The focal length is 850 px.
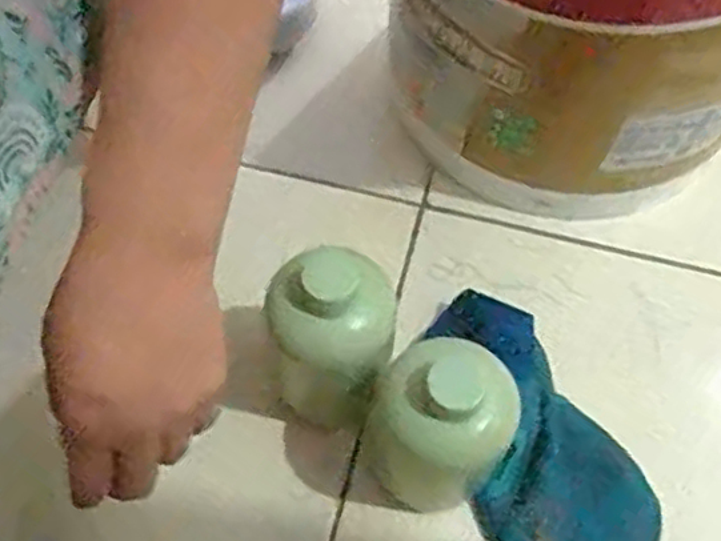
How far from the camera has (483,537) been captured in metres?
0.503

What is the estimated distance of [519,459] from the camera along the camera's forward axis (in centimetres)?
50.9

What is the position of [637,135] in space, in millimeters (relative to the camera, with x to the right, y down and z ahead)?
(160, -78, 502)

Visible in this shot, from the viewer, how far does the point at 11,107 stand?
1.037 ft

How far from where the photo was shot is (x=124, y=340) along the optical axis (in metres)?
0.340

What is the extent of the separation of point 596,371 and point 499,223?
12.1cm

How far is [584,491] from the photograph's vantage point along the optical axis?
19.57 inches

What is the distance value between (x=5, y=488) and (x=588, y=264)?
1.302ft

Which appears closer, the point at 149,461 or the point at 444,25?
the point at 149,461

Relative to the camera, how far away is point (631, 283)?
1.906ft

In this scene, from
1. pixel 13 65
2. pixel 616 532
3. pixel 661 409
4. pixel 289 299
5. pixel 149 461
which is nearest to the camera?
pixel 13 65

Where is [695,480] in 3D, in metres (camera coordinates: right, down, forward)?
(0.208, 0.131, 0.533)

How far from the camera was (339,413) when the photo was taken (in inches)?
20.65

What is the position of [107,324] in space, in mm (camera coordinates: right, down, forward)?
(-102, 22, 338)

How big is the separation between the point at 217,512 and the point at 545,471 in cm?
19.9

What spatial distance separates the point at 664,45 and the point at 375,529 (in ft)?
1.025

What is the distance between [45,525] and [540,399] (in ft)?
0.994

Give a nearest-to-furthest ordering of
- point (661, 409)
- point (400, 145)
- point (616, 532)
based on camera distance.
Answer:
1. point (616, 532)
2. point (661, 409)
3. point (400, 145)

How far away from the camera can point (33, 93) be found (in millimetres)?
326

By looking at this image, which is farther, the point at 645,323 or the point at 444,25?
the point at 645,323

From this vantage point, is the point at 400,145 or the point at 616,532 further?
the point at 400,145

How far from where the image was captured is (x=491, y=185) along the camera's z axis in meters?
0.605

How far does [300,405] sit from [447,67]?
22.6 cm
